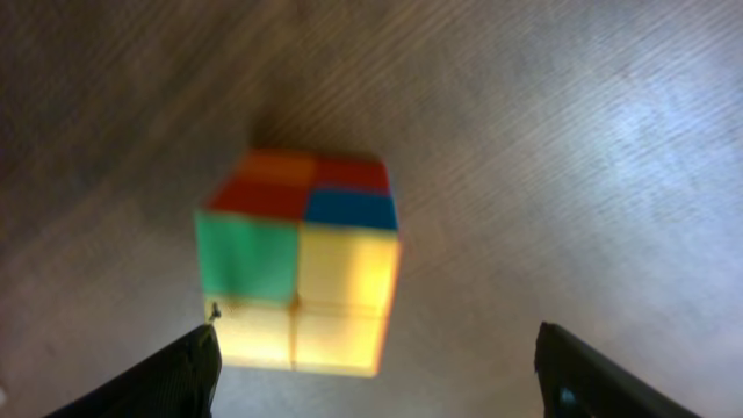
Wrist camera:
the little multi-coloured puzzle cube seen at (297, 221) left/right of gripper	left
TCP to the little multi-coloured puzzle cube along tool axis	1.2 cm
Wrist image vertical direction from the gripper's centerline for the little multi-coloured puzzle cube	up
